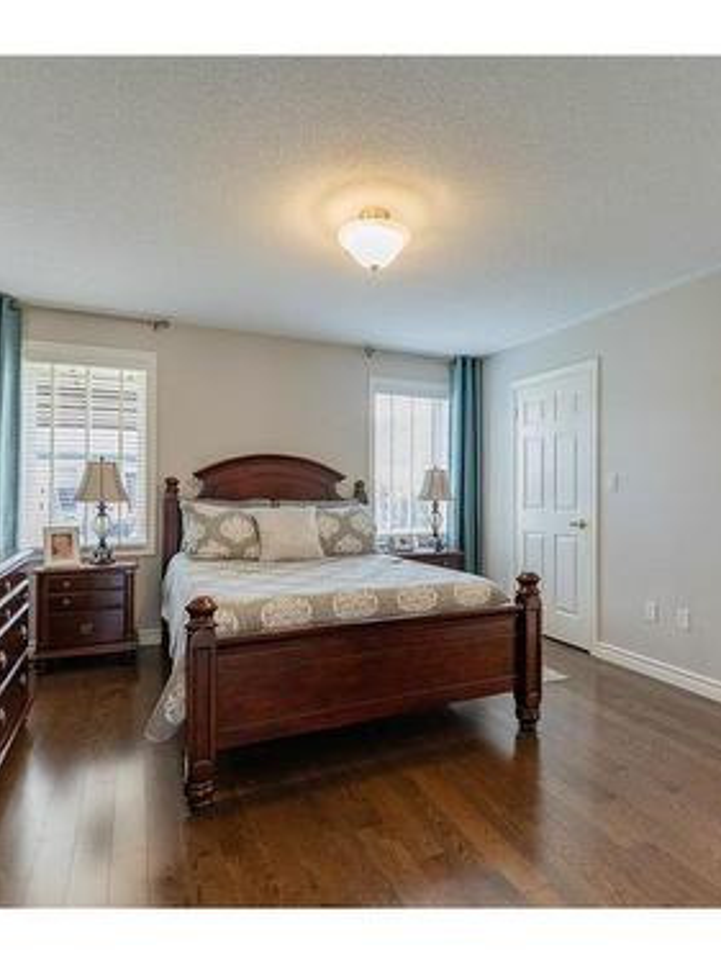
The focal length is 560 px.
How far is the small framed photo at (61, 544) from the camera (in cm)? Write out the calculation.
Endpoints: (61, 525), (61, 564)
Physical size ~ 25.3 cm
Apparent size = 564 - 525 = 39 px
Depth = focal length * physical size / apparent size = 560 * 25.3 / 39 = 363.3 cm
